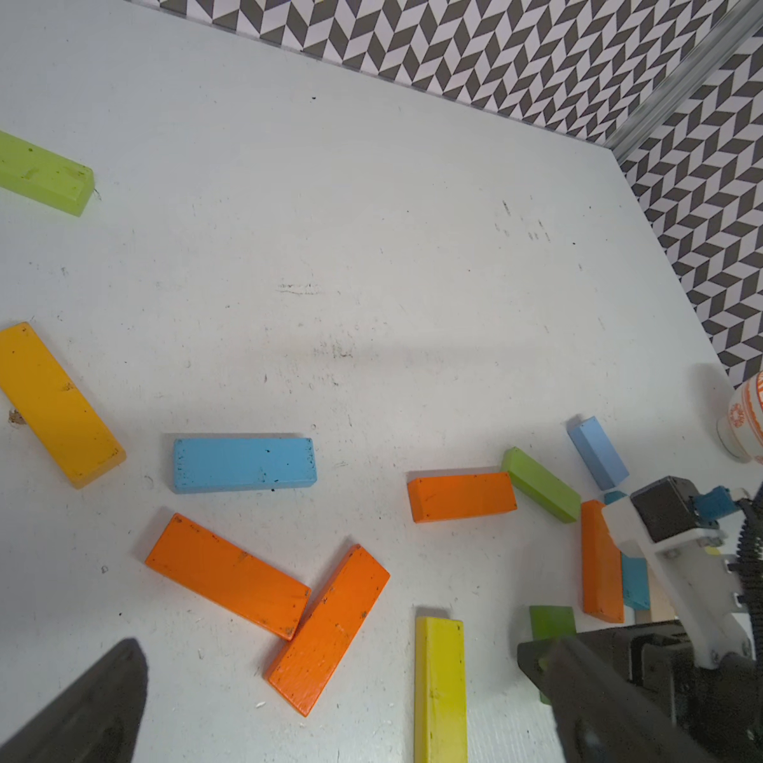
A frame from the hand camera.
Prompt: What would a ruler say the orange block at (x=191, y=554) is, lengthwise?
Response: roughly 8.9 cm

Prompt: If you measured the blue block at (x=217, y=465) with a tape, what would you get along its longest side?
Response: roughly 8.7 cm

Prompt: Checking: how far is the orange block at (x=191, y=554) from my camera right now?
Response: roughly 23.5 cm

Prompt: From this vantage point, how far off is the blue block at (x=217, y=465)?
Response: roughly 25.8 cm

